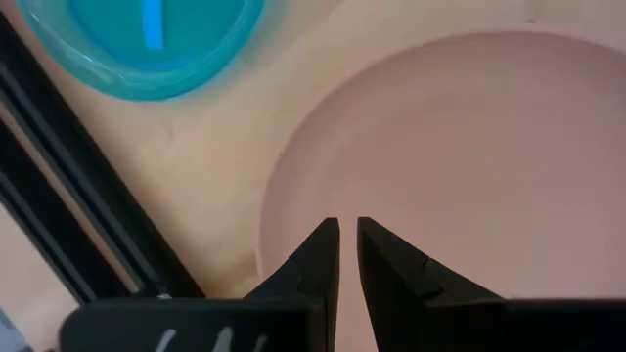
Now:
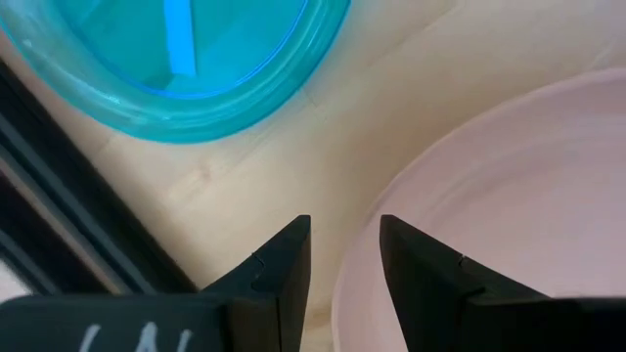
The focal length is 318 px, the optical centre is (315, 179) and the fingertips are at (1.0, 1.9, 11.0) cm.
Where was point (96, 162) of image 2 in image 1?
[86, 123]
